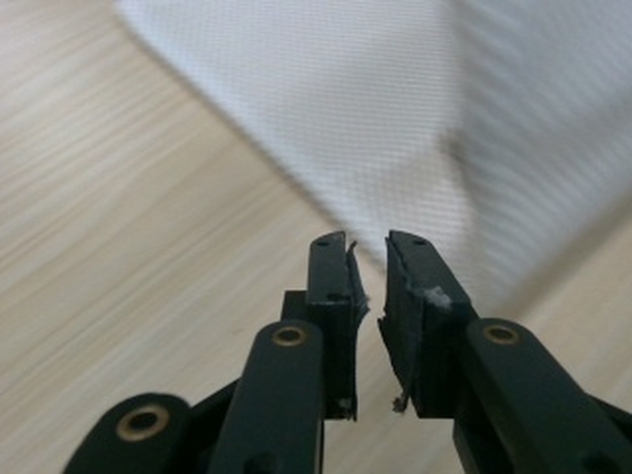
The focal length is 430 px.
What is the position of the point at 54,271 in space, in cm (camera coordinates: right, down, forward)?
(-10.3, 1.4, 17.2)

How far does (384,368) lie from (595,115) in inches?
6.05

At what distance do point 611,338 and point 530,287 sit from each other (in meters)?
0.03

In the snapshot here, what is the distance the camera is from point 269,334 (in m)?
0.07

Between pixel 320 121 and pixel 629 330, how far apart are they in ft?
0.49

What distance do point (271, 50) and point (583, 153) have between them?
15.8cm

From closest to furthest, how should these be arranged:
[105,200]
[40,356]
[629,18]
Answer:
[40,356] → [105,200] → [629,18]

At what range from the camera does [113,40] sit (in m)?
0.23

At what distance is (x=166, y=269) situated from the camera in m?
0.17

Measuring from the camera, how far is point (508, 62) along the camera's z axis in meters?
0.21

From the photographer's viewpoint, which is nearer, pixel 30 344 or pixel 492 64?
pixel 30 344

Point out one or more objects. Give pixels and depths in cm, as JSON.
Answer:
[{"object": "cloth", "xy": [429, 119], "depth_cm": 19.7}]

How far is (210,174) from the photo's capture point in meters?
0.19

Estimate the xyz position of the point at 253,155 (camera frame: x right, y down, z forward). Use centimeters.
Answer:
(-2.8, -3.7, 19.4)

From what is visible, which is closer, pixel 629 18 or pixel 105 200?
pixel 105 200

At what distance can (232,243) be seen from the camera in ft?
0.57

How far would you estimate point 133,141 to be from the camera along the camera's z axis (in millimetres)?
201

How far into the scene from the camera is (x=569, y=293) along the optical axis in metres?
0.16
